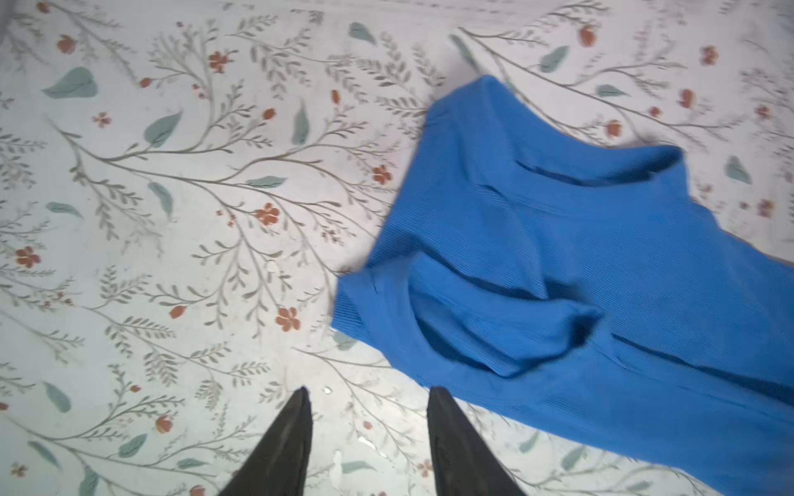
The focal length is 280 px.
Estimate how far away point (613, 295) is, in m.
0.238
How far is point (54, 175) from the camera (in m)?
0.191
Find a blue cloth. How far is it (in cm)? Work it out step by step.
Pixel: (552, 290)
Endpoints: (549, 431), (658, 146)
Apparent size = √((658 − 549)² + (431 − 146)²) = 305 px
Actual size ≈ 24.1 cm
Depth = focal length × actual size ÷ apparent size = 280 × 24.1 ÷ 305 = 22.1 cm
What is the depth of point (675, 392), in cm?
24.9
